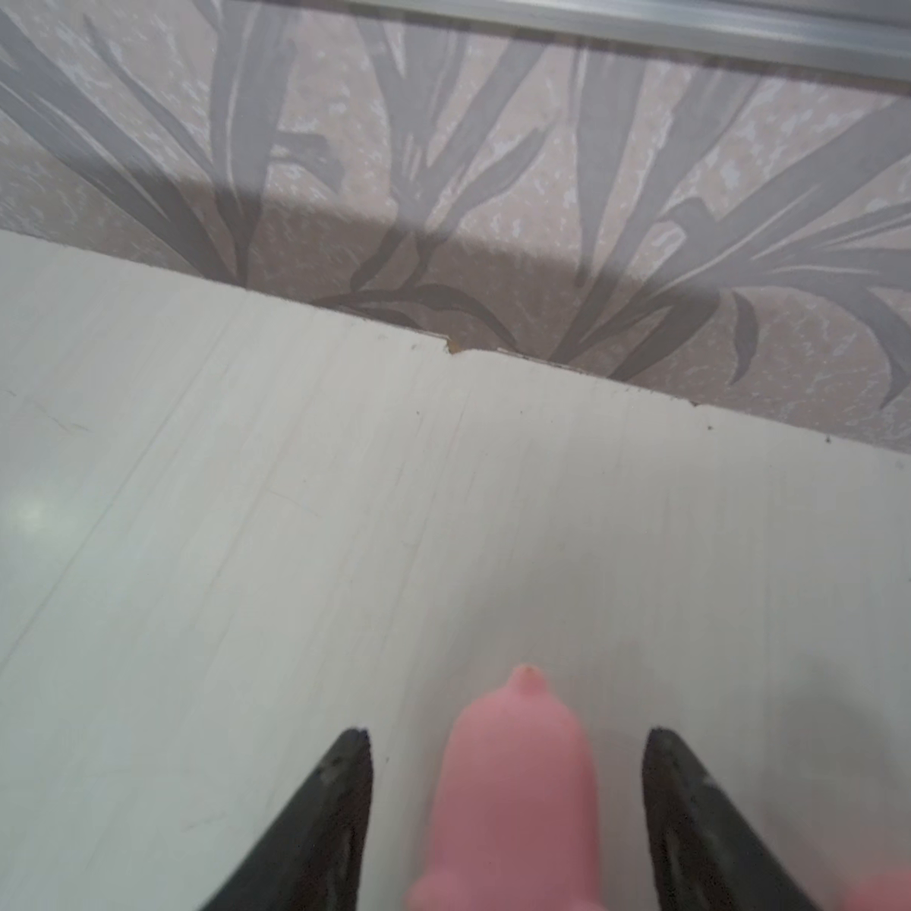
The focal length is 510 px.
(1) How far forward along the tool axis does the top board near column 187, row 512 sit relative to the gripper's fingertips (centimeters)? Answer in JSON.
Solution: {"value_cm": 5.3}
(2) Left or right: where is the top board near column 187, row 512 relative to the jaws? Answer in JSON.
Solution: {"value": "left"}
(3) How far must I translate sideways so my jaws align with the pig near column 513, row 788 (centimeters)? Answer in JSON. Positive means right.
Solution: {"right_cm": 0.3}
(4) Hand frame: the top board near column 187, row 512's up/down offset from the tool axis (centimeters)? Answer in JSON. Use signs: + is down.
Solution: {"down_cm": -1.6}
(5) Find the depth of the pig near column 513, row 788. Measure in centimeters. Answer in JSON.
Solution: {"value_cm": 8.6}
